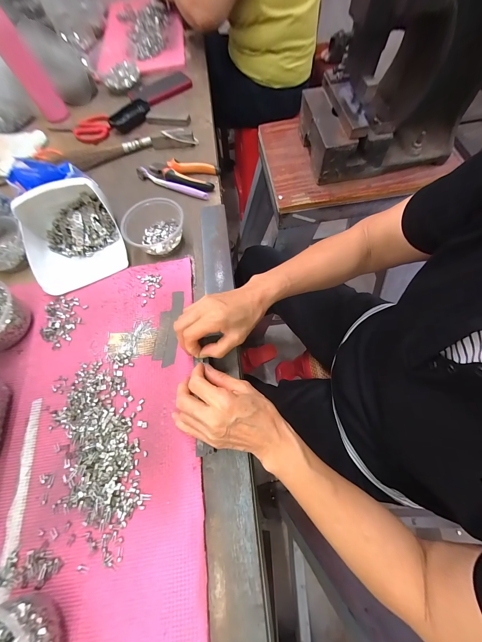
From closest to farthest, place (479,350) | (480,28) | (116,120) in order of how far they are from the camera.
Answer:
(479,350), (480,28), (116,120)

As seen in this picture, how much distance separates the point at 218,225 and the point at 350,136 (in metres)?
0.303

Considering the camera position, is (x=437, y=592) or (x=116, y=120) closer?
(x=437, y=592)

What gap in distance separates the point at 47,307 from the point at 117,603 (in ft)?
1.325

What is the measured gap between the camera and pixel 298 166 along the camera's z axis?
1.786ft

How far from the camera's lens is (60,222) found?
439 mm

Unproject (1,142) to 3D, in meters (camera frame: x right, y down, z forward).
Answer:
(-0.572, -0.427, 0.560)

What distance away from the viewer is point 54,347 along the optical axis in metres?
0.368

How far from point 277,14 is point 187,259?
2.976 ft

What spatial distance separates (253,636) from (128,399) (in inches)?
11.23

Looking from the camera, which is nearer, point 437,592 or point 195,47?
point 437,592

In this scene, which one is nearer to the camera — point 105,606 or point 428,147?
point 105,606

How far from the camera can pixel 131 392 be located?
332 mm

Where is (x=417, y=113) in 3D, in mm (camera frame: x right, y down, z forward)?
(339, -398, 449)

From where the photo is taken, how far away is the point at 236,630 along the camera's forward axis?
0.242m

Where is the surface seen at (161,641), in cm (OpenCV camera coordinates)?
(-7.9, 32.1, 23.5)

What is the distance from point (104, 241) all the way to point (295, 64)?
962 mm

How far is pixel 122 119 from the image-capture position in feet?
1.946

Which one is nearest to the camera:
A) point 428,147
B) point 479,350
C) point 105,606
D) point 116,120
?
point 479,350

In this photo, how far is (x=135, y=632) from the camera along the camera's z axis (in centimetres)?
23.9

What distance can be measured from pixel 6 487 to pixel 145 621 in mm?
234

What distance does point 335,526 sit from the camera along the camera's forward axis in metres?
0.237

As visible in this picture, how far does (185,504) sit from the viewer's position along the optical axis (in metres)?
0.278
